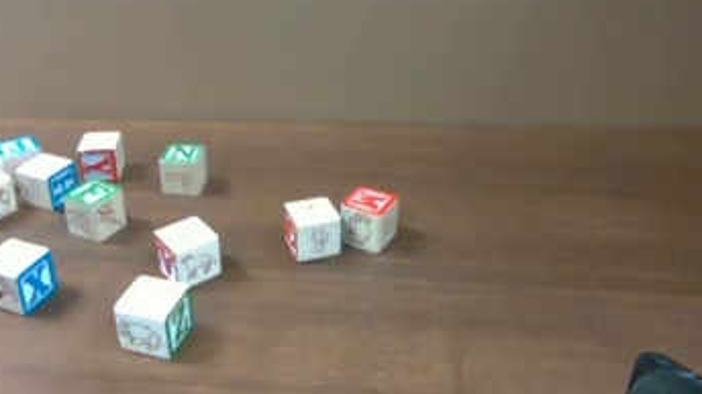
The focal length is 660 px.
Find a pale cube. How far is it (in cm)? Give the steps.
Position in the image: (315, 233)
Endpoints: (311, 199), (314, 258)
Apparent size = sqrt((314 - 311)^2 + (258 - 199)^2) = 59 px
Actual size: about 3.8 cm
Depth = focal length * actual size / apparent size = 660 * 3.8 / 59 = 42.5 cm
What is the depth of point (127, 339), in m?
0.354
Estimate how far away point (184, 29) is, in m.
0.604
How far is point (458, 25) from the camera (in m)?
0.592
